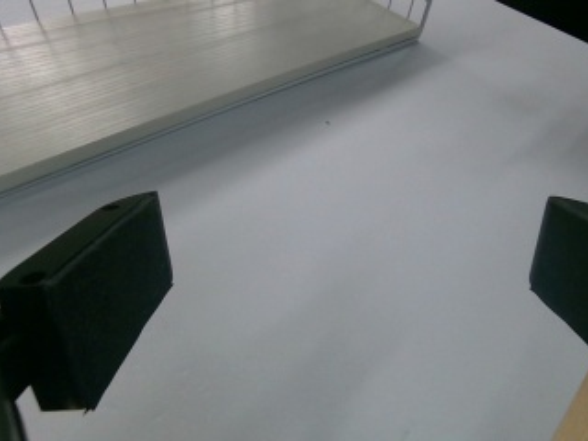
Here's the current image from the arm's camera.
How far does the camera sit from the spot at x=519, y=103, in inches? 13.2 inches
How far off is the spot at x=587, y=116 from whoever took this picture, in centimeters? 33.4 centimeters
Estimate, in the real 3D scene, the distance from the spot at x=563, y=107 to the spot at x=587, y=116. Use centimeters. 2.2 centimeters
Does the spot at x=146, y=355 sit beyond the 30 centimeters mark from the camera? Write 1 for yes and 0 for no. 0
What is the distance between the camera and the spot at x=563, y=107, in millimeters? 339 millimeters
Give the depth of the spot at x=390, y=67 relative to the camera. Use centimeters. 35.2 centimeters
